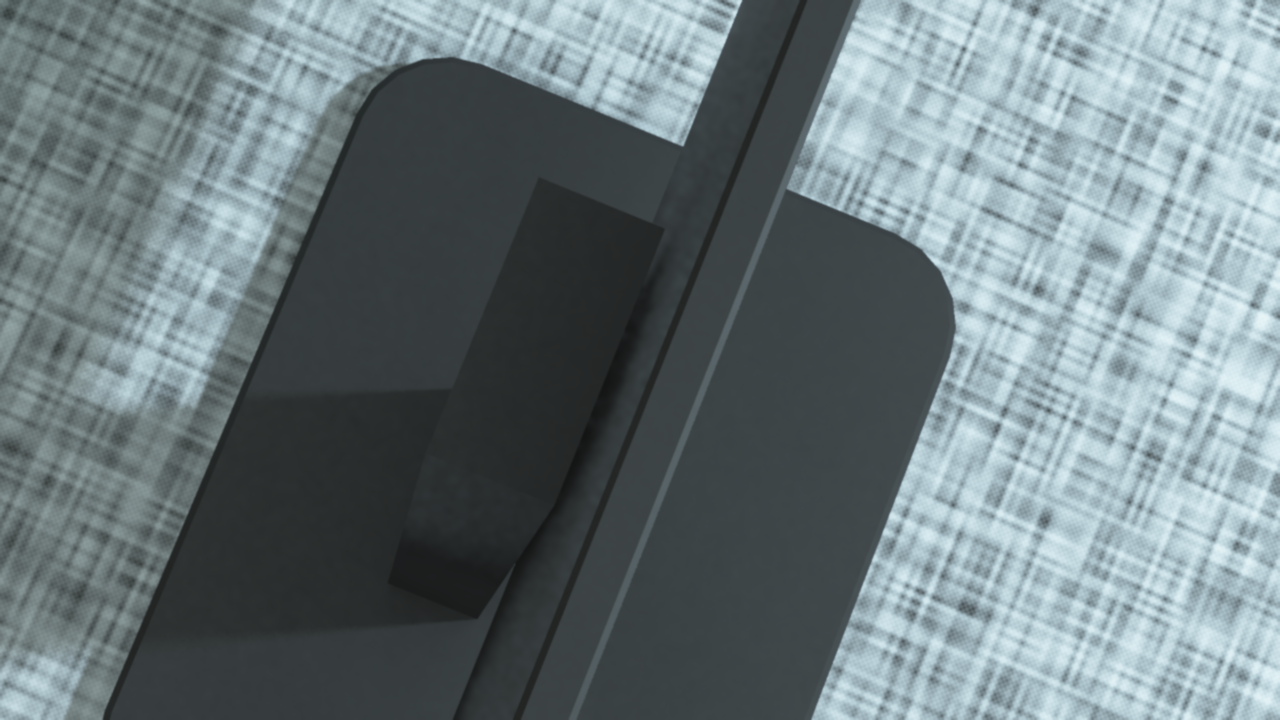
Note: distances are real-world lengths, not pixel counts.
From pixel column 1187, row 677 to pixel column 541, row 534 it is 11.4 in.
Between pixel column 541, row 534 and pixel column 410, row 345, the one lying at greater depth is pixel column 410, row 345.
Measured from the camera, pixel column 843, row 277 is 35.5 in away.
